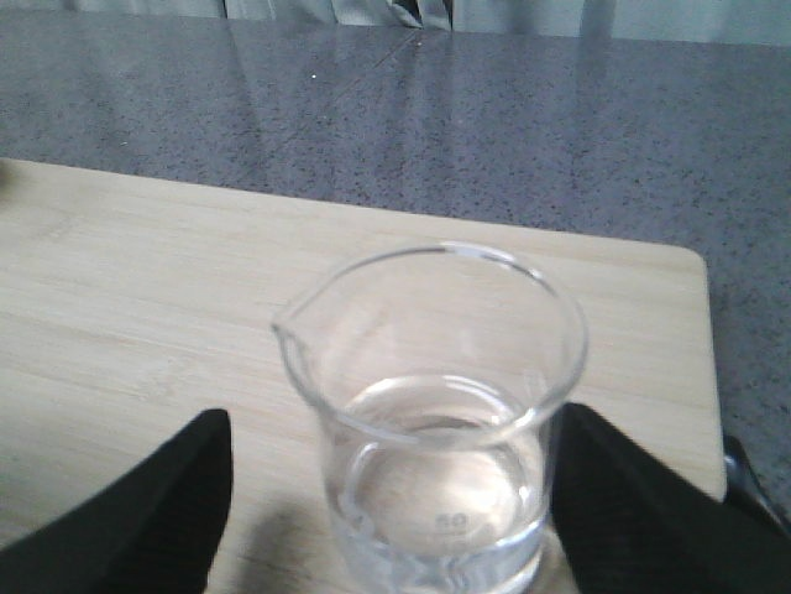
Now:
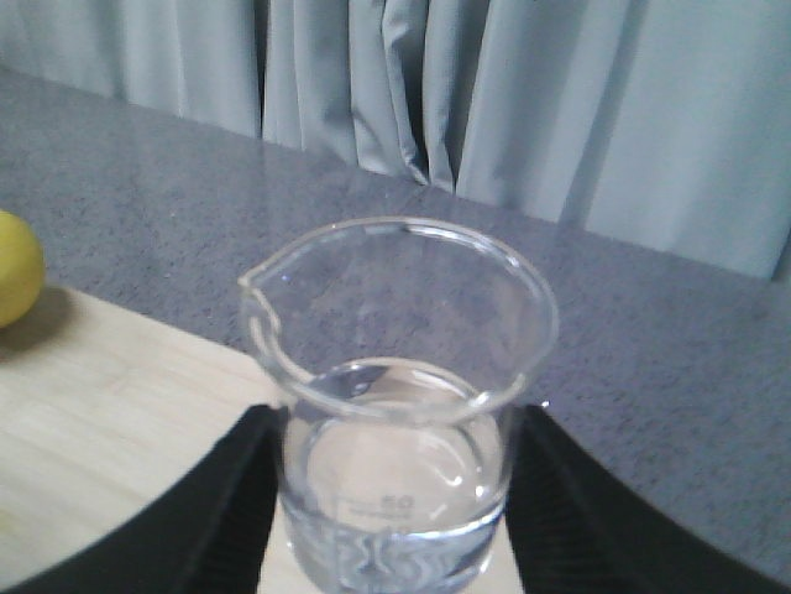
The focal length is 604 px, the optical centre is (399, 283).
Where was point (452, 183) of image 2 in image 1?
[448, 17]
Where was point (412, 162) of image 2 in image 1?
[396, 3]
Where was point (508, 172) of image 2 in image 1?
out of view
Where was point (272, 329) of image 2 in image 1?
moved
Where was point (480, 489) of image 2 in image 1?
moved
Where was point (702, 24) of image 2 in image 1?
out of view
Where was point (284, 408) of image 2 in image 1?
on the gripper
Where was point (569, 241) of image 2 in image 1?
[594, 49]
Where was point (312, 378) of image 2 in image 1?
moved
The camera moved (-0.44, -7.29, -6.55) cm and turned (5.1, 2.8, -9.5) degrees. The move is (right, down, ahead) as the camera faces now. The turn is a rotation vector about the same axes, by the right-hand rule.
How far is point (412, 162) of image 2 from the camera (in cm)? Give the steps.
Same point in image 1: (396, 3)
Lens distortion: small
Without the rotation = (396, 3) rotated by (-5.1, -2.8, 9.5) degrees = (407, 67)
Shift in y = 67 - 162 = -95 px
Pixels from centre = 67 - 283 = -216 px
Depth = (focal length × move down - pixels from centre × move ahead) / shift = (604 × (-7.29) - (-216) × (-6.55)) / (-95) = (-4403.16 - 1414.8) / (-95) = -5817.96 / (-95) = 61.2 cm
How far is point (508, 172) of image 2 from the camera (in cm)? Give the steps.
Same point in image 1: out of view, so can't triangulate
Depth by eye ≈ 59.2 cm
